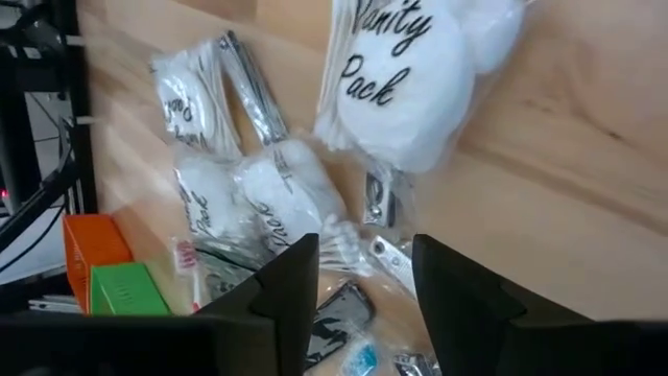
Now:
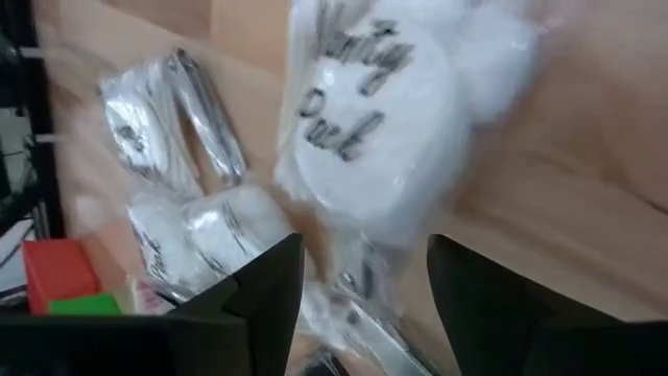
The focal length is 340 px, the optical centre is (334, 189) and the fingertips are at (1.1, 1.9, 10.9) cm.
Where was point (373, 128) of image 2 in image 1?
[401, 80]
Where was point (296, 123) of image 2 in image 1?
[338, 82]
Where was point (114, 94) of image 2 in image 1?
[167, 71]
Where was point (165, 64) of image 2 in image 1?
[216, 43]
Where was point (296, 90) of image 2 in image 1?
[337, 57]
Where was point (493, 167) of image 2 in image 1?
[491, 111]
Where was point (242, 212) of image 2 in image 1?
[290, 159]
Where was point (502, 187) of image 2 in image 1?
[497, 126]
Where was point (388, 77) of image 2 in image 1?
[413, 41]
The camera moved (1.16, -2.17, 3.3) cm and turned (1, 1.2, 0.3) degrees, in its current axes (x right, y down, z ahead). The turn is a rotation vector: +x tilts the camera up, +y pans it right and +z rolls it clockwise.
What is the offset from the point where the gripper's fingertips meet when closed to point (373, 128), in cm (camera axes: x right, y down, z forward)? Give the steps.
Same point in image 1: (401, 80)
Lens distortion: small
Corrected for the turn = (401, 80) rotated by (-1, -1.2, -0.3) degrees = (393, 87)
Shift in y = 87 - 128 = -41 px
Pixels from centre = 87 - 189 = -102 px
Depth = (focal length * move down - pixels from centre * move ahead) / shift = (340 * (-2.17) - (-102) * 3.3) / (-41) = (-737.8 - (-336.6)) / (-41) = -401.2 / (-41) = 9.8 cm
Right of the camera = (x - centre x) * depth / focal length = (373 - 334) * 9.8 / 340 = 1.1 cm
Down from the camera = (y - centre y) * depth / focal length = (128 - 189) * 9.8 / 340 = -1.8 cm
From the fingertips = (right, down, depth) - fingertips = (1.1, -1.8, 9.8) - (1.1, 1.9, 10.9) = (0.0, -3.7, -1.1) cm
Would closing now pinch that exact spot? no
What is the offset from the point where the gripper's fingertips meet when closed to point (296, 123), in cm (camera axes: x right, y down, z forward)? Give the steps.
Same point in image 1: (338, 82)
Lens distortion: small
Corrected for the turn = (338, 82) rotated by (-1, -1.2, -0.3) degrees = (330, 88)
Shift in y = 88 - 123 = -35 px
Pixels from centre = 88 - 189 = -101 px
Depth = (focal length * move down - pixels from centre * move ahead) / shift = (340 * (-2.17) - (-101) * 3.3) / (-35) = (-737.8 - (-333.3)) / (-35) = -404.5 / (-35) = 11.6 cm
Right of the camera = (x - centre x) * depth / focal length = (296 - 334) * 11.6 / 340 = -1.3 cm
Down from the camera = (y - centre y) * depth / focal length = (123 - 189) * 11.6 / 340 = -2.3 cm
From the fingertips = (right, down, depth) - fingertips = (-1.3, -2.3, 11.6) - (1.1, 1.9, 10.9) = (-2.4, -4.2, 0.7) cm
Would closing now pinch that exact spot? no
